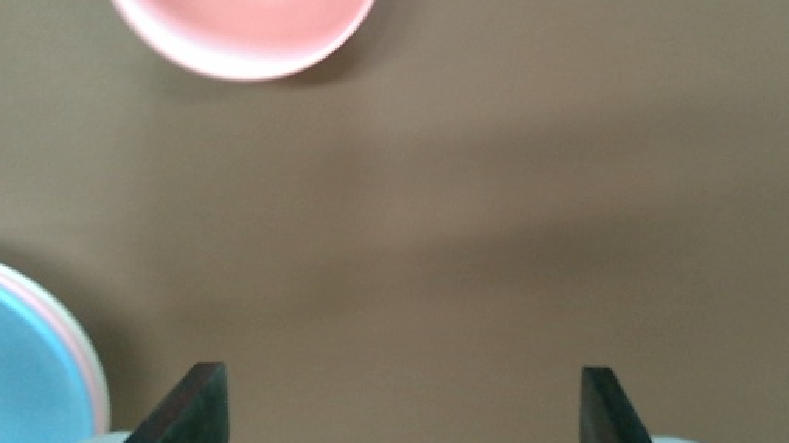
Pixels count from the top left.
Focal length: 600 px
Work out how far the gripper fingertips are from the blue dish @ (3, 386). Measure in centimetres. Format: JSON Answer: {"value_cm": 30.8}
